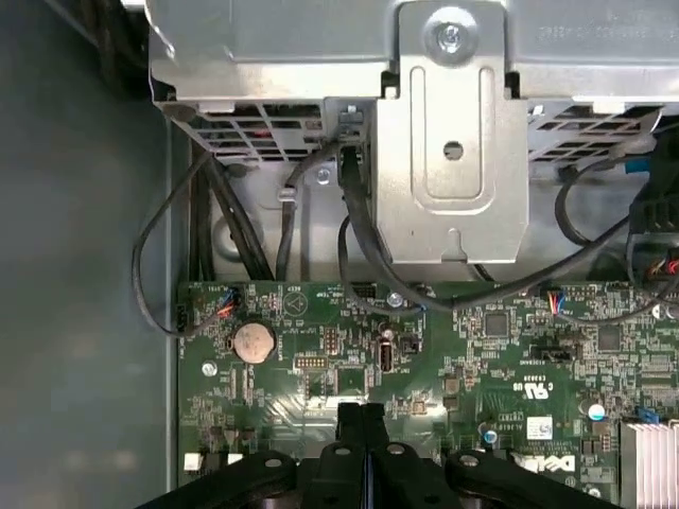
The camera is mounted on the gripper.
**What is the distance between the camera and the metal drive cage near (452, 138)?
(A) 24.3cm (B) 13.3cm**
(B)

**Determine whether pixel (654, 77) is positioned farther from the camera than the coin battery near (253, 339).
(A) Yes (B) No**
(B)

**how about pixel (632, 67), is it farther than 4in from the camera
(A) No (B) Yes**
(B)

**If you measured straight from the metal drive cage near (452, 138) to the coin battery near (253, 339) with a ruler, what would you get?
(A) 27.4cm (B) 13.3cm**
(B)

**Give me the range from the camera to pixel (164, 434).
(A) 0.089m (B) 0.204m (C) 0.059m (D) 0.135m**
(B)

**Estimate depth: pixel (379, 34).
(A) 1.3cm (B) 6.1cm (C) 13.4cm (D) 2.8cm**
(C)

